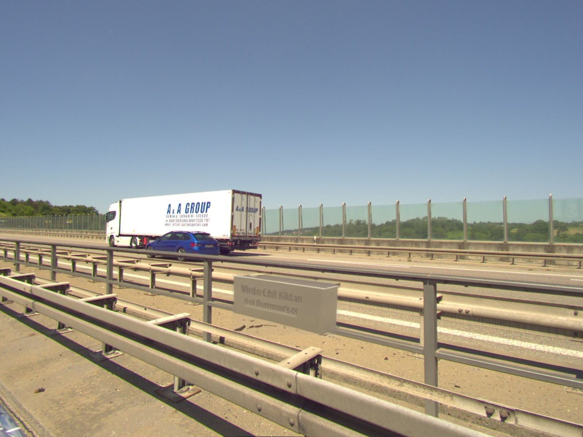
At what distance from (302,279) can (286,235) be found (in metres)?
10.6

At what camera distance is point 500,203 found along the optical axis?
2069 centimetres

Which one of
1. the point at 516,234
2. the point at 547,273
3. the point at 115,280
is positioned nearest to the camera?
the point at 115,280

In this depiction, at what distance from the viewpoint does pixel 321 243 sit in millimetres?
27443

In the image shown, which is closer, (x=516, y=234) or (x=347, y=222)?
(x=516, y=234)

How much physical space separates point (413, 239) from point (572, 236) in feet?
25.4

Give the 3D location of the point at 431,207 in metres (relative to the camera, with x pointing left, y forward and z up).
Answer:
(-8.60, 22.84, 0.67)

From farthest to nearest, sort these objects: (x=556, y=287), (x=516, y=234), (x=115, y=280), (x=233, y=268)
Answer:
(x=516, y=234) > (x=233, y=268) > (x=556, y=287) > (x=115, y=280)

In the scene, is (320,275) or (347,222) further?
(347,222)

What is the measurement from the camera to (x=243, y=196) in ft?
68.7

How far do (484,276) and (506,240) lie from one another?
8.24 m

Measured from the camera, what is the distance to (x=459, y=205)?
72.2 feet

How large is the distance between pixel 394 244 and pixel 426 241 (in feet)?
6.85

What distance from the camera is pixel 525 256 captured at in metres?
18.7

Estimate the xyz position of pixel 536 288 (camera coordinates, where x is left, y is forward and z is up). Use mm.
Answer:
(-6866, 10617, -1927)

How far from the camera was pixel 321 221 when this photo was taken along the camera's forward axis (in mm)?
27628

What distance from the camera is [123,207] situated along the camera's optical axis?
97.9ft

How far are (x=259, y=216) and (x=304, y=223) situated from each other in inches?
366

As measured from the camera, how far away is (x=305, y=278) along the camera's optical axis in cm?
1183

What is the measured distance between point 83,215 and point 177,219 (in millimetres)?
38651

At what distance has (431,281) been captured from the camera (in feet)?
38.5

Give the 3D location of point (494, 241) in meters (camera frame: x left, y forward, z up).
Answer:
(-11.16, 20.73, -1.21)

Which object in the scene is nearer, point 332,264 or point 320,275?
point 320,275
